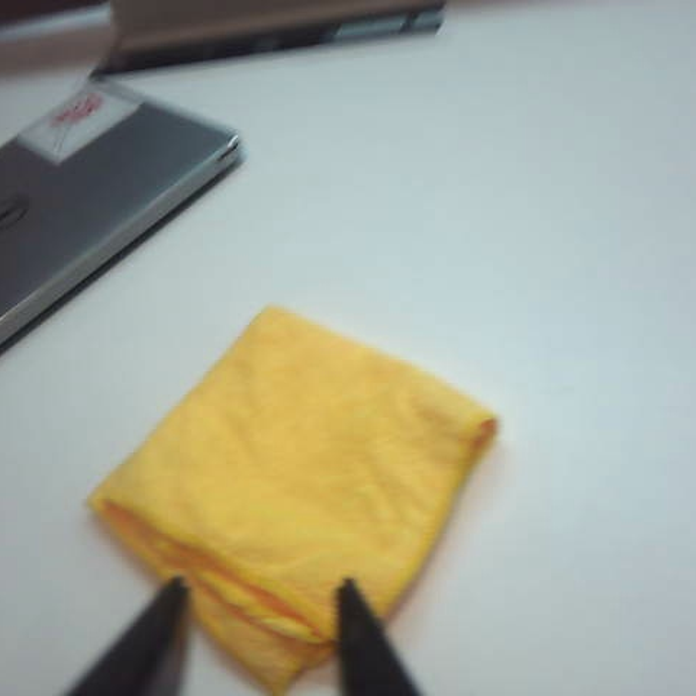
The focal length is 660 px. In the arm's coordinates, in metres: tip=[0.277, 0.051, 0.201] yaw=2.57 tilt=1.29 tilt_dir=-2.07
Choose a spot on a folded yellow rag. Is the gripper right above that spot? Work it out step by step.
Folded yellow rag: pixel (297, 471)
Where the gripper would land: below the image
Gap right in the image ≈ -0.051 m
Gap up in the image ≈ 0.123 m
Image right, in the arm's axes = (cos(yaw), sin(yaw)) = (cos(2.57), sin(2.57)) = (-0.841, 0.541)
Image up, in the arm's axes = (-sin(yaw), cos(yaw)) = (-0.541, -0.841)
Move = gap right × image right + gap up × image up = -0.051 × (-0.841, 0.541) + 0.123 × (-0.541, -0.841) = (-0.024, -0.131) m
New position = tip + move = (0.277, 0.051) + (-0.024, -0.131) = (0.253, -0.080) m
Length of the move = √((-0.024)² + (-0.131)²) = 0.133 m
Lined up (within 0.02 m)? 0.133 ≥ 0.02, so no
